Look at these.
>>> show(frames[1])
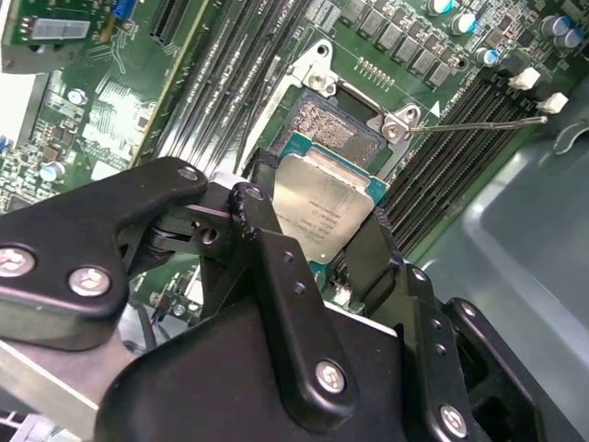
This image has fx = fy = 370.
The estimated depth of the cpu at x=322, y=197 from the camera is 14.6 centimeters.
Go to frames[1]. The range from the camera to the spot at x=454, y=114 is 18.7 centimeters.
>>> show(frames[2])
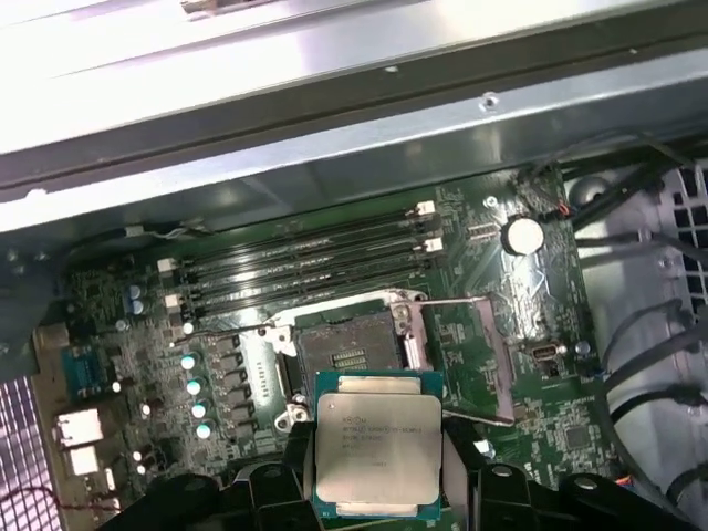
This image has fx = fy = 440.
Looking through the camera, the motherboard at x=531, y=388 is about 25.7 centimeters away.
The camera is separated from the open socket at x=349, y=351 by 25.6 centimeters.
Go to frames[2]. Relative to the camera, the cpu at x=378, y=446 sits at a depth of 15.0 centimeters.
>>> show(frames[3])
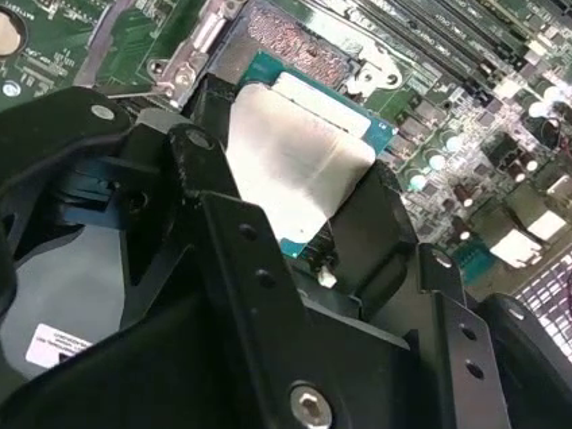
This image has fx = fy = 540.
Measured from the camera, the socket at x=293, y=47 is 23.7 centimeters away.
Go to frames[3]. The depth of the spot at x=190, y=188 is 9.7 centimeters.
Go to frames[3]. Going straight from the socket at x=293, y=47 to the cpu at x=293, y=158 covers 10.5 centimeters.
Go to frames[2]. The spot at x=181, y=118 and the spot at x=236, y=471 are 22.5 centimeters apart.
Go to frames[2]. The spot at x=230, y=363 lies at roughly 25.4 centimeters from the camera.
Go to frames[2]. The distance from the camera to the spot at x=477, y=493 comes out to 10.4 centimeters.
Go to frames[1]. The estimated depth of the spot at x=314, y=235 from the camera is 15.5 centimeters.
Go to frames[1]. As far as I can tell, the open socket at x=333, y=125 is 18.9 centimeters from the camera.
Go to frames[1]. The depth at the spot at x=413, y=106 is 18.6 centimeters.
